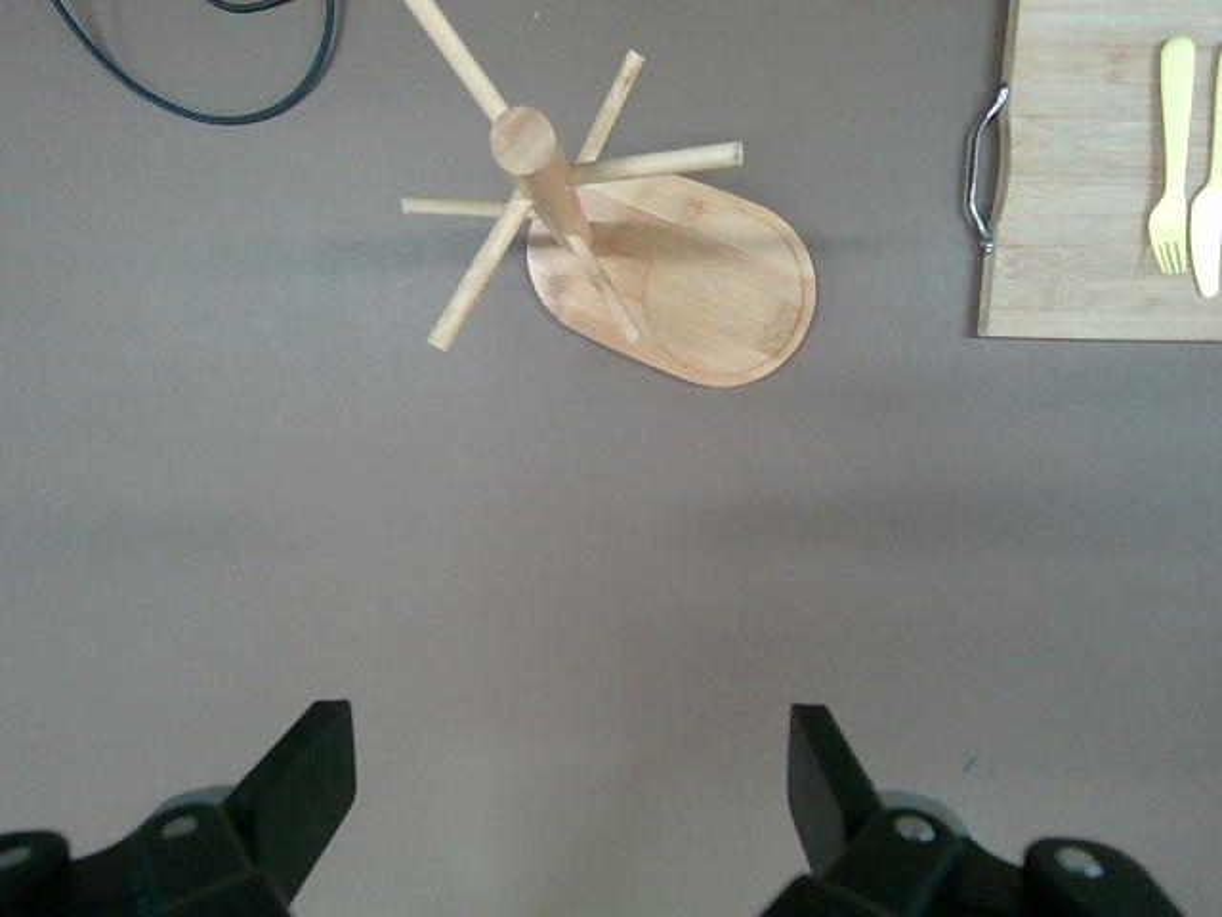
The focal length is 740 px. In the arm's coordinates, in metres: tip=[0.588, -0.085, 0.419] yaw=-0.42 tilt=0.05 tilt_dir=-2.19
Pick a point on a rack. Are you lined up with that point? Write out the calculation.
Rack: pixel (673, 281)
Spot straight below the gripper: (609, 472)
Gap right in the image ≈ 0.052 m
Gap up in the image ≈ 0.145 m
Image right, in the arm's axes = (cos(yaw), sin(yaw)) = (cos(-0.42), sin(-0.42)) = (0.913, -0.408)
Image up, in the arm's axes = (-sin(yaw), cos(yaw)) = (0.408, 0.913)
Move = gap right × image right + gap up × image up = 0.052 × (0.913, -0.408) + 0.145 × (0.408, 0.913) = (0.107, 0.111) m
New position = tip + move = (0.588, -0.085) + (0.107, 0.111) = (0.695, 0.026) m
Distance to move = √(0.107² + 0.111²) = 0.154 m
Lined up (within 0.02 m)? 0.154 ≥ 0.02, so no
